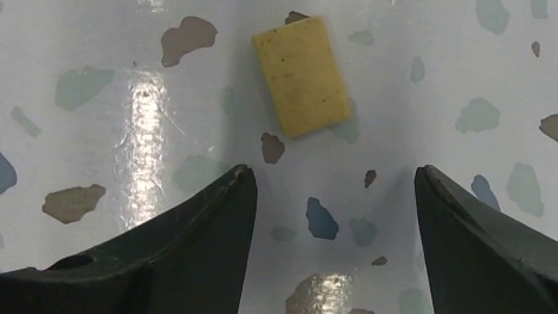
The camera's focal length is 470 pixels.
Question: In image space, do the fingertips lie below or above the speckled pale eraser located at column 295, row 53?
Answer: Below.

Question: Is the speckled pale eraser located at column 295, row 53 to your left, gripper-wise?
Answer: Yes.

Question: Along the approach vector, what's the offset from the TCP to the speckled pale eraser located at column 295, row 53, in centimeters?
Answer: About 2.4 cm.

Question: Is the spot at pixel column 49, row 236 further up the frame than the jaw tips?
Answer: No.

